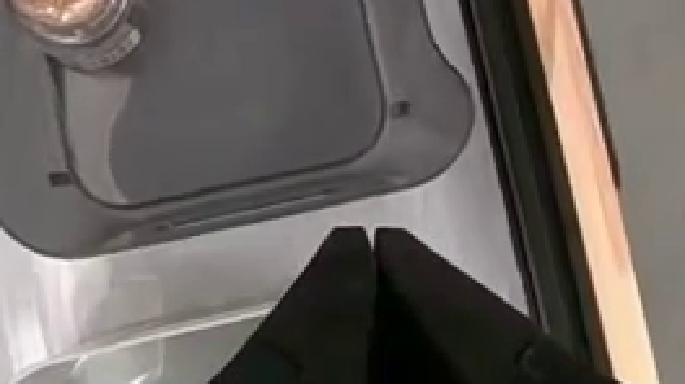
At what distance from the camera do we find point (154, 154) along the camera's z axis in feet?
1.039

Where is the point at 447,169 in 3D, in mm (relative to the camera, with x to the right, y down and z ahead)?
(40, -9, 331)

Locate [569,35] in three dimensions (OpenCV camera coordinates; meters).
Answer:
(0.092, -0.064, 0.343)

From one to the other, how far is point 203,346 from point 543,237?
0.442 ft

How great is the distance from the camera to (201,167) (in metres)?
0.319

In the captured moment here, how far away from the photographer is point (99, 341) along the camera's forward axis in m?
0.314

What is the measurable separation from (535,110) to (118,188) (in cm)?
16.3

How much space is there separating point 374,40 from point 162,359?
0.480ft

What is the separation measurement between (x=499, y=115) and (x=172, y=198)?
0.130 metres

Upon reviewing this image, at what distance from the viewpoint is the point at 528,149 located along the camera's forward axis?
32.8 cm

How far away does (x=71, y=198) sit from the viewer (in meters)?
0.312

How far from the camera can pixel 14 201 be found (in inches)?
12.18

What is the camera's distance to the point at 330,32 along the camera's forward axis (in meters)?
0.327

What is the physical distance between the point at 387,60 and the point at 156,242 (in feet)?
0.371

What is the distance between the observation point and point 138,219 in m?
0.316

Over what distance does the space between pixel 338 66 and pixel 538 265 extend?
10.8 centimetres

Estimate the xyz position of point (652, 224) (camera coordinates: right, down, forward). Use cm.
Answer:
(44.2, 4.4, 123.9)

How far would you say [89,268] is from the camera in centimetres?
31.3
